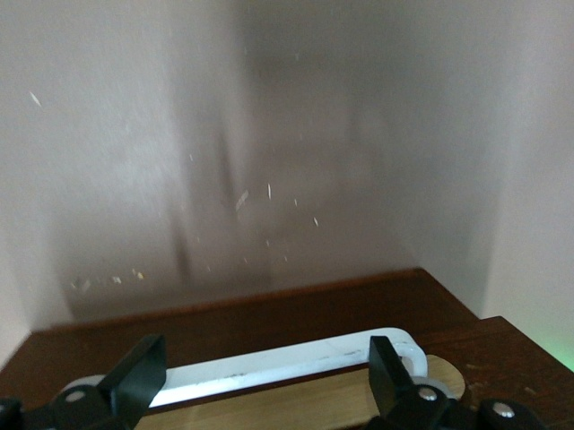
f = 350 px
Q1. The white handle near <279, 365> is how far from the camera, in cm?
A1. 17.2

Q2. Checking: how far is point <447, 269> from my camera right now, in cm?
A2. 33.9

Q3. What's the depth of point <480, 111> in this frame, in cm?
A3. 28.8

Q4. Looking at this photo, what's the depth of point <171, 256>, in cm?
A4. 28.0

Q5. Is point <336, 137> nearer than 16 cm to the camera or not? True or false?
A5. false

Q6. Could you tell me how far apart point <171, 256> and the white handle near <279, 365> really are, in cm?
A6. 14.7

